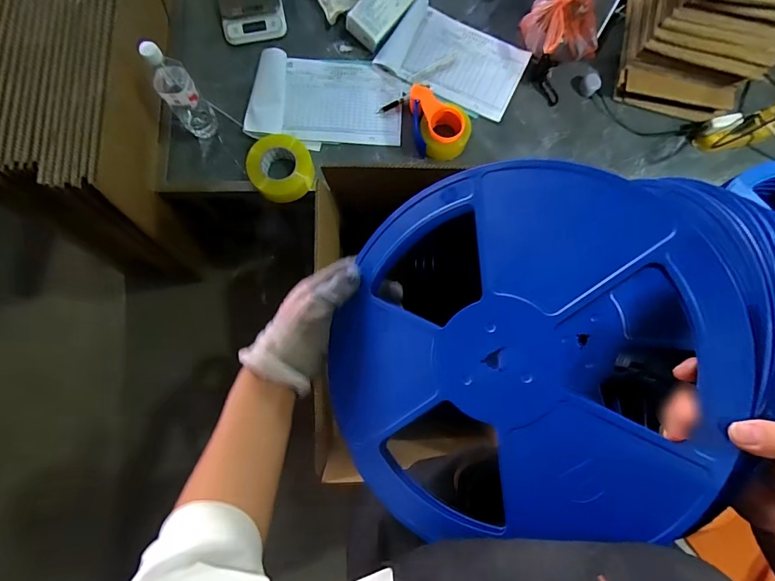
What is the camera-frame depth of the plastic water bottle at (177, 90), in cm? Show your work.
Edges: (141, 40), (213, 136)
Real size across the line of sight ≈ 24.2 cm
Size in pixels = √((213 - 141)² + (136 - 40)²) = 120 px
Focal length ≈ 390 px
Distance = focal length × real size / size in pixels = 390 × 24.2 / 120 = 78.7 cm
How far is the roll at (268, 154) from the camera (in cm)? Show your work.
Edges: (245, 168), (314, 168)
Real size across the line of sight ≈ 15.1 cm
Size in pixels = 314 - 245 = 69 px
Distance = focal length × real size / size in pixels = 390 × 15.1 / 69 = 85.3 cm
